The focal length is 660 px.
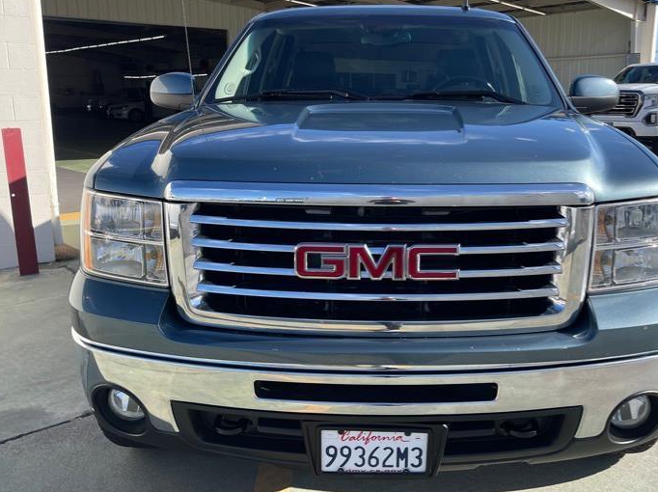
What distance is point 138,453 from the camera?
2.94 meters

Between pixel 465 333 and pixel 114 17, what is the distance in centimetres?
2364

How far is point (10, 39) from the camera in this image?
224 inches

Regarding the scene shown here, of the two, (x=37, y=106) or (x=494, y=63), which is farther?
(x=37, y=106)

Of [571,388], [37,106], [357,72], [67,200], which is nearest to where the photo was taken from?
[571,388]

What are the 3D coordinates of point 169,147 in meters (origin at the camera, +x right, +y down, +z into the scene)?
(-0.54, -0.34, 2.26)

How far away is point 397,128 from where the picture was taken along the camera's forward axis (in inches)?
89.8

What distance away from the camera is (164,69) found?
3532 cm

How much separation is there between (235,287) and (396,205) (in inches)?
22.4

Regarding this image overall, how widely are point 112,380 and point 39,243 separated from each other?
4394 millimetres

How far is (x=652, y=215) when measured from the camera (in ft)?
6.82

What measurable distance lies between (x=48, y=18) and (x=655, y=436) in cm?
2329

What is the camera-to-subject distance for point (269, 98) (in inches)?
122

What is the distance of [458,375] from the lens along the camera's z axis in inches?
75.6

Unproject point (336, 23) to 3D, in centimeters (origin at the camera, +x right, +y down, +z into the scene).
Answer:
(4, -122, 357)

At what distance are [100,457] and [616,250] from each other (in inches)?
89.4

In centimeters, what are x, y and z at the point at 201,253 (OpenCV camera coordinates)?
(-39, 2, 207)

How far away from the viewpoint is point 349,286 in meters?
2.02

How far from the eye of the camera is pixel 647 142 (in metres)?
13.1

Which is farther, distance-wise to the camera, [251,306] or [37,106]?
[37,106]

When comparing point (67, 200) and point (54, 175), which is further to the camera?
point (67, 200)

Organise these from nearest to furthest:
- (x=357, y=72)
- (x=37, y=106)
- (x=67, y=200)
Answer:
(x=357, y=72), (x=37, y=106), (x=67, y=200)

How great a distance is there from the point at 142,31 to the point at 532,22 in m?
15.9
